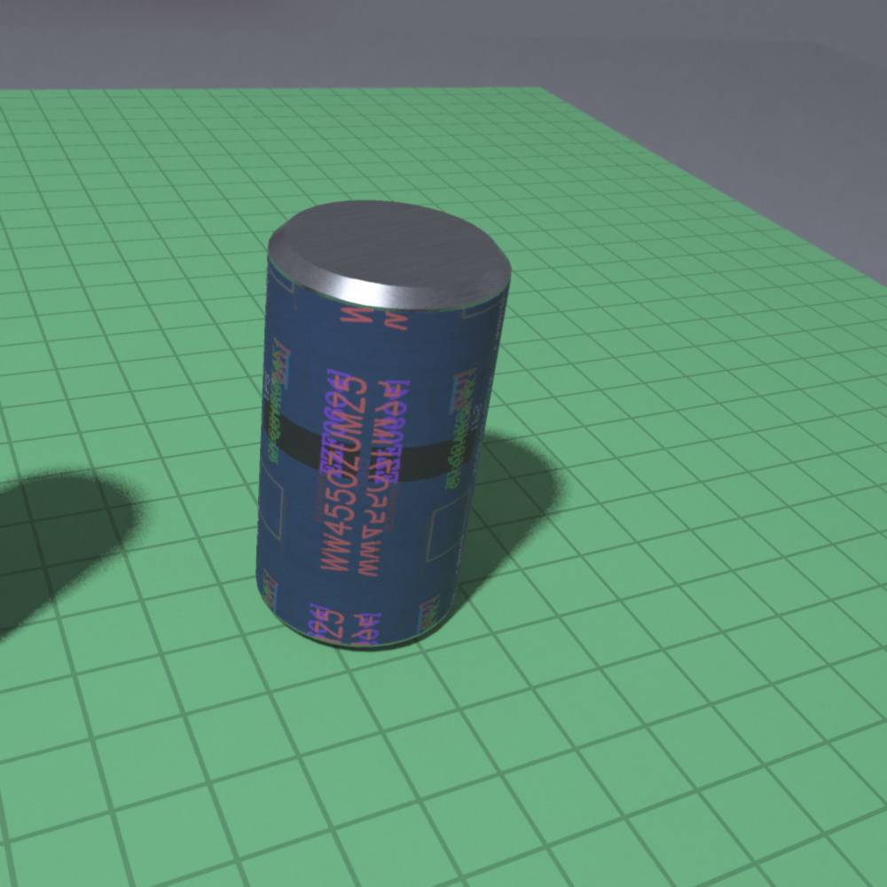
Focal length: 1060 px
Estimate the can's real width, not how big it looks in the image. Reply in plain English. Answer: Around 6.3 cm, I'd say.
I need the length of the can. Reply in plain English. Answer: Looks like 13.2 cm.
